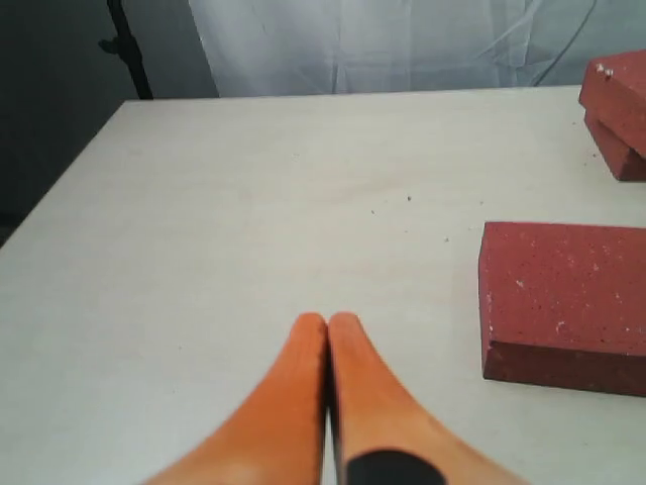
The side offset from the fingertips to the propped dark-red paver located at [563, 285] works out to 17 cm to the right.
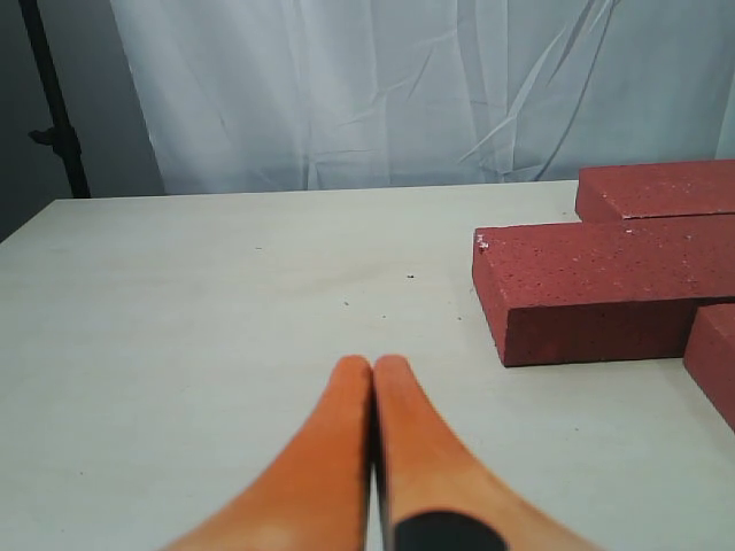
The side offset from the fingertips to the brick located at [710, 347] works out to 22 cm to the right.
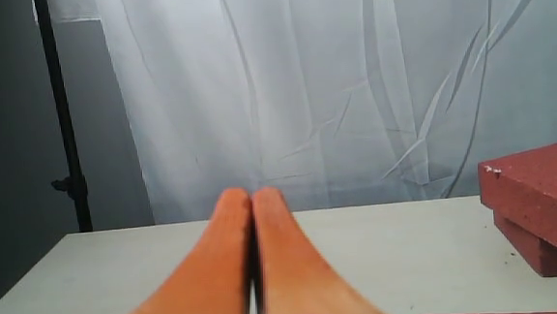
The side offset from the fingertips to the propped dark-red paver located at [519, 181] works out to 27 cm to the right.
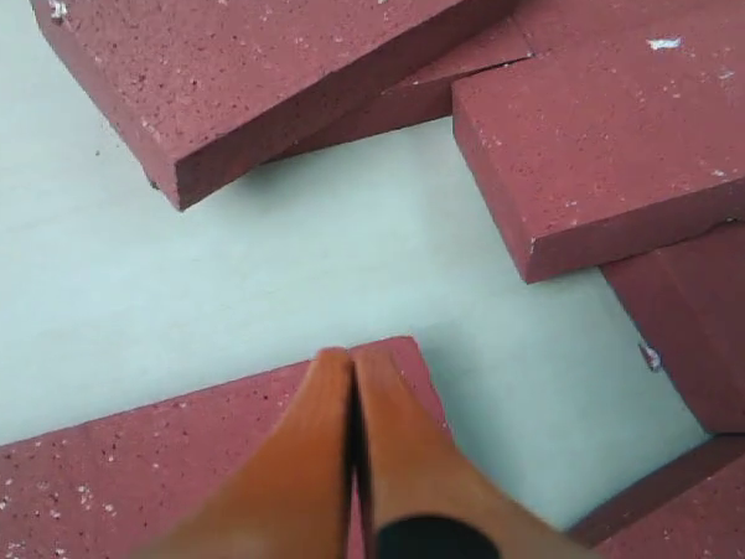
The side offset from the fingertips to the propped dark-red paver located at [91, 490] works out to 10 cm to the left.
